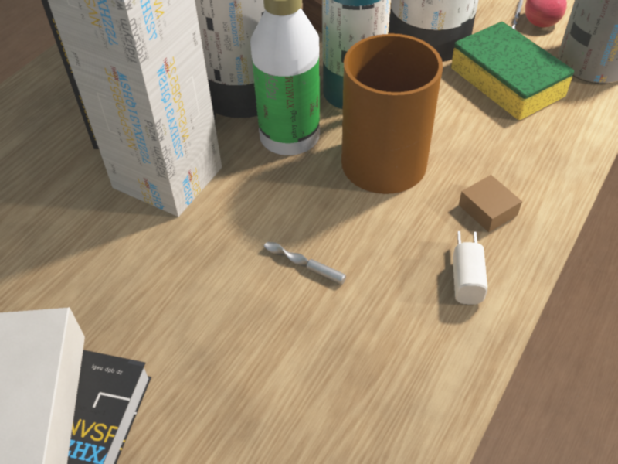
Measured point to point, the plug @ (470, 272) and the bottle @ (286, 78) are 215 mm apart.
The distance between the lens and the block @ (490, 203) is 579 mm.
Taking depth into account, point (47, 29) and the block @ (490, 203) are 1758 mm apart.
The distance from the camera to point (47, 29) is 1991 mm.
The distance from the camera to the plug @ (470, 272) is 523 mm.
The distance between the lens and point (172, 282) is 555 mm.
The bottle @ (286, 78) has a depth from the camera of 575 mm.
